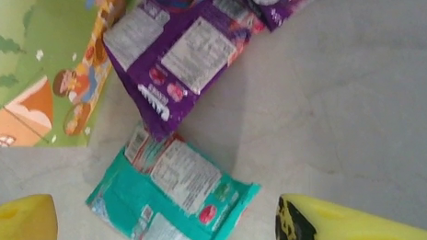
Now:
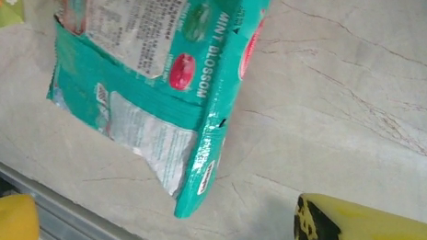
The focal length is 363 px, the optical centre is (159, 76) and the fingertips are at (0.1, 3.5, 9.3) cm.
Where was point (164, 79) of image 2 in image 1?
[196, 215]
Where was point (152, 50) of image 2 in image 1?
[194, 198]
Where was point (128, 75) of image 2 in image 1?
[173, 207]
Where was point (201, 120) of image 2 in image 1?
out of view
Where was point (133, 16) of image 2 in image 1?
[187, 177]
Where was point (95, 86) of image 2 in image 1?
[143, 206]
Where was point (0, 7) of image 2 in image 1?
[80, 134]
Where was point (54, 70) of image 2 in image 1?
[99, 185]
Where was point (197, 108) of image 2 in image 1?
[209, 235]
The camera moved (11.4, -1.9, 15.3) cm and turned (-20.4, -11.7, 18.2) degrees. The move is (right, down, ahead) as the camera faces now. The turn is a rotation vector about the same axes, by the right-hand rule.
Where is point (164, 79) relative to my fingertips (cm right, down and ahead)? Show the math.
Match in image 1: (196, 215)
Lens distortion: small
Without the rotation = (196, 215) rotated by (20.4, 11.7, -18.2) degrees = (290, 55)
Parallax in x = 290 − 164 = 126 px
Pixels from centre = 290 − 159 = 131 px
Depth = (focal length × move right − pixels from centre × move ahead) ÷ parallax = (363 × 11.4 − 131 × 15.3) ÷ 126 = (4138.2 − 2004.3) ÷ 126 = 2133.9 ÷ 126 = 16.9 cm
Right of the camera = (x − centre x) × depth ÷ focal length = (164 − 159) × 16.9 ÷ 363 = 0.2 cm
Down from the camera = (y − centre y) × depth ÷ focal length = (79 − 76) × 16.9 ÷ 363 = 0.1 cm
From the fingertips = (right, down, depth) − fingertips = (0.2, 0.1, 16.9) − (0.1, 3.5, 9.3) = (0.1, -3.4, 7.6) cm
Between the fingers? no
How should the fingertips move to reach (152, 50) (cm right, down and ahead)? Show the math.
Match in image 1: (194, 198)
Lens distortion: small
Without the rotation = (194, 198) rotated by (20.4, 11.7, -18.2) degrees = (284, 40)
Parallax in x = 284 − 152 = 132 px
Pixels from centre = 284 − 159 = 125 px
Depth = (focal length × move right − pixels from centre × move ahead) ÷ parallax = (363 × 11.4 − 125 × 15.3) ÷ 132 = (4138.2 − 1912.5) ÷ 132 = 2225.7 ÷ 132 = 16.9 cm
Right of the camera = (x − centre x) × depth ÷ focal length = (152 − 159) × 16.9 ÷ 363 = -0.3 cm
Down from the camera = (y − centre y) × depth ÷ focal length = (50 − 76) × 16.9 ÷ 363 = -1.2 cm
From the fingertips = (right, down, depth) − fingertips = (-0.3, -1.2, 16.9) − (0.1, 3.5, 9.3) = (-0.4, -4.7, 7.6) cm
Between the fingers? no
